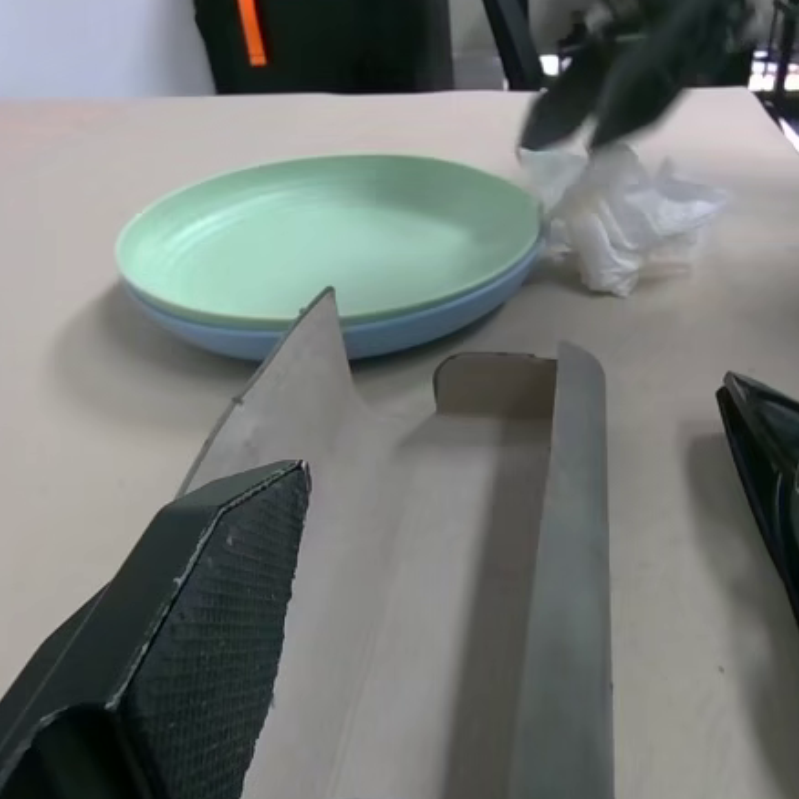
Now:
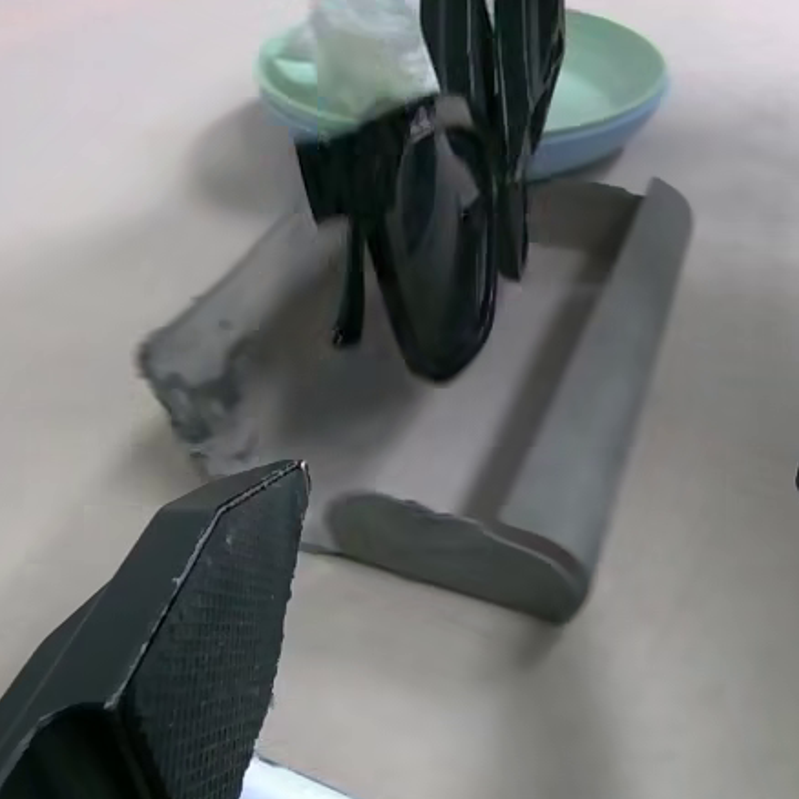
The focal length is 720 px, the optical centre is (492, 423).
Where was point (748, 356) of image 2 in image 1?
[690, 511]
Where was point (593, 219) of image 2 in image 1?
[504, 387]
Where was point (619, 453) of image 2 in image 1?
[605, 676]
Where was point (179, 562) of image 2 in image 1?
on the gripper
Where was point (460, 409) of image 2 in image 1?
[413, 632]
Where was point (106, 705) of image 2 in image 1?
on the gripper
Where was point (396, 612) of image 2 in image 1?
out of view
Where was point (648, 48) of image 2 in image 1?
[516, 194]
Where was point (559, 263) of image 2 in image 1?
[478, 435]
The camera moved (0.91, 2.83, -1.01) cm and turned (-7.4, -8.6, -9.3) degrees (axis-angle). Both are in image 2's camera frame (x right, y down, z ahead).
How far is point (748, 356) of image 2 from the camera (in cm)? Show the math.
In image 1: (690, 511)
Lens distortion: small
Corrected for the turn = (690, 511) rotated by (7.4, 8.6, 9.3) degrees = (799, 461)
Shift in y = 461 − 356 = 105 px
Pixels from centre = 461 − 423 = 38 px
Depth = (focal length × move down − pixels from centre × move ahead) / shift = (720 × 2.83 − 38 × (-1.01)) / 105 = (2037.6 − (-38.38)) / 105 = 2075.98 / 105 = 19.8 cm
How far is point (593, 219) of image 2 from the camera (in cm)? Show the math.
In image 1: (504, 387)
Lens distortion: small
Corrected for the turn = (504, 387) rotated by (7.4, 8.6, 9.3) degrees = (627, 303)
Shift in y = 303 − 219 = 84 px
Pixels from centre = 303 − 423 = -120 px
Depth = (focal length × move down − pixels from centre × move ahead) / shift = (720 × 2.83 − (-120) × (-1.01)) / 84 = (2037.6 − 121.2) / 84 = 1916.4 / 84 = 22.8 cm
